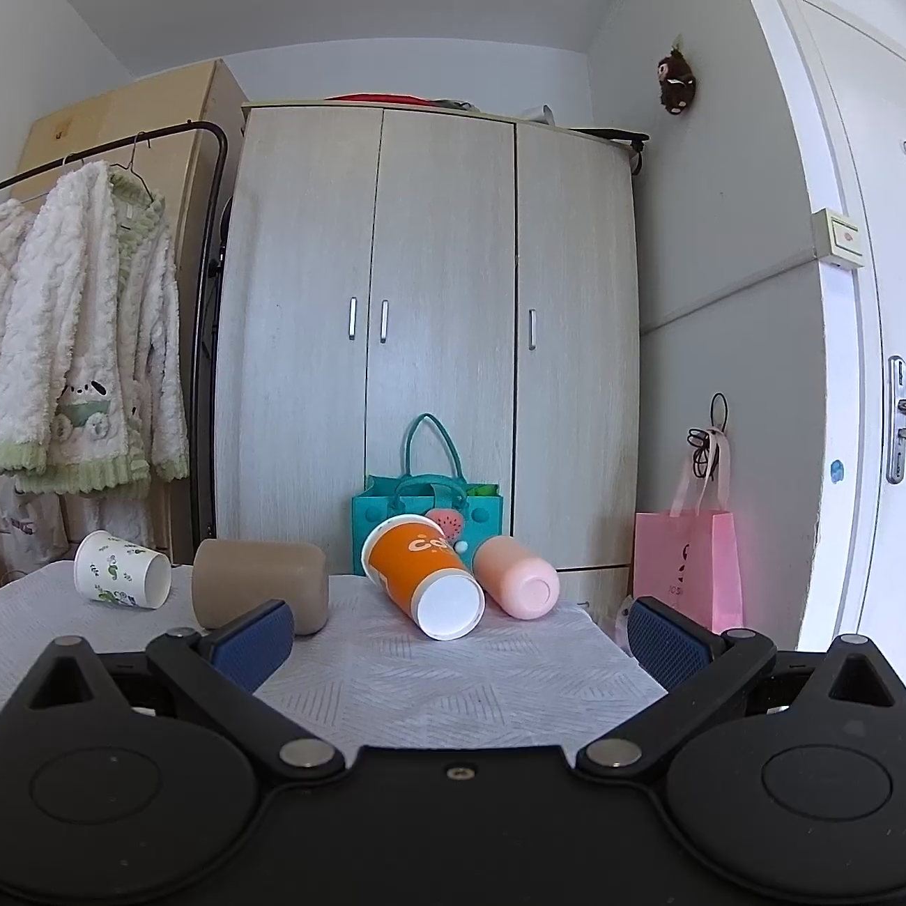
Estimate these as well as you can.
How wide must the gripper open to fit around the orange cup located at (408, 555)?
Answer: ~6.8 centimetres.
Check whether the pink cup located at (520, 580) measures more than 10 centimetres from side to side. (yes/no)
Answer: No.
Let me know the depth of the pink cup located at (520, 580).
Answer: ~45.8 centimetres.
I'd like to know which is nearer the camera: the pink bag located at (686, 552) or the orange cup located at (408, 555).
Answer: The orange cup.
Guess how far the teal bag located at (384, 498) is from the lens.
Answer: ~99.7 centimetres.
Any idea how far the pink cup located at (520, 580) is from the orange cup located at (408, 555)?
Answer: ~10.2 centimetres.
